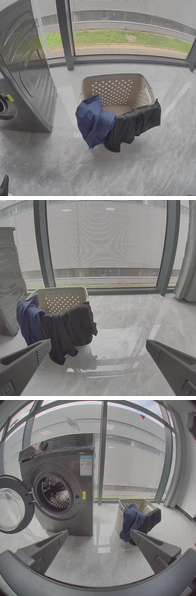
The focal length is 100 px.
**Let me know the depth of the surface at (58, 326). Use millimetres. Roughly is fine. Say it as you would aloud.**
Four hundred ninety-four millimetres.

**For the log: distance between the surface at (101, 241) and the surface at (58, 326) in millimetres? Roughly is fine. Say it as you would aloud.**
One thousand millimetres.

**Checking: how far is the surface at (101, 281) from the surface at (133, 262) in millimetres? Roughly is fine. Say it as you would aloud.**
Four hundred seventy-five millimetres.

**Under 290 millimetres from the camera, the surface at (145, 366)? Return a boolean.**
False

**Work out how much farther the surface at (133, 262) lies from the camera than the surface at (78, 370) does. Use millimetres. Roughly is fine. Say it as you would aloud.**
Six hundred sixty-three millimetres.

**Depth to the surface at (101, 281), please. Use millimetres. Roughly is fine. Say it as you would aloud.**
One thousand three hundred twenty-eight millimetres.

